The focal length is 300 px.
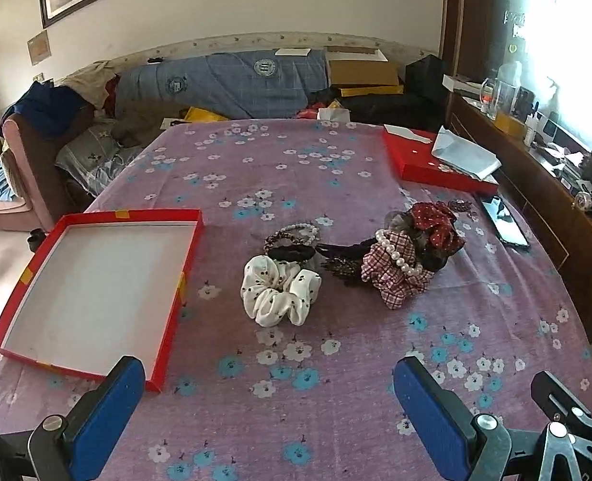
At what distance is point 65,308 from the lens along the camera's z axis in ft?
0.95

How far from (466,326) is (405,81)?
5.826 feet

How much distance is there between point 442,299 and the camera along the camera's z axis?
0.34 metres

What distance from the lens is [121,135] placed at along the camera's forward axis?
1.55 metres

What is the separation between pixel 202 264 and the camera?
0.37m

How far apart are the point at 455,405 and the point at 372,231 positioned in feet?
1.23

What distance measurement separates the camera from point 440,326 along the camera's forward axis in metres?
0.31

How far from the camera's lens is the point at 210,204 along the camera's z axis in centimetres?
47.2

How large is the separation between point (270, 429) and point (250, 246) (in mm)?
242

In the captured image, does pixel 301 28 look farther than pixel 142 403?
Yes

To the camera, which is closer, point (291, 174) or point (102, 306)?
point (102, 306)

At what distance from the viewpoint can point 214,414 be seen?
0.23 metres

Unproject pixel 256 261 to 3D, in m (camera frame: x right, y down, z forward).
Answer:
(-0.044, 0.023, 0.329)

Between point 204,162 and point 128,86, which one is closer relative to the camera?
point 204,162

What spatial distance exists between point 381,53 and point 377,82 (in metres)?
0.41

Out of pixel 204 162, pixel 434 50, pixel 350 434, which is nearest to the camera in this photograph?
pixel 350 434

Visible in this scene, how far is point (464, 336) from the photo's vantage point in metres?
0.30

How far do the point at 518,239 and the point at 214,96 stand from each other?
5.546ft

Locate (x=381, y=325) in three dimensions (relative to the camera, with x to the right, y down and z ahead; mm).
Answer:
(98, 93, 311)

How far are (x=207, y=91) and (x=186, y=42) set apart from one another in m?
0.53

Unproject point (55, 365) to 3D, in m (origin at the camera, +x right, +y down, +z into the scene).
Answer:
(-0.250, 0.124, 0.209)

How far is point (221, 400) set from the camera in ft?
0.79

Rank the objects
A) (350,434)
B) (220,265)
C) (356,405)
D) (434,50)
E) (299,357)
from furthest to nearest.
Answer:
(434,50)
(220,265)
(299,357)
(356,405)
(350,434)
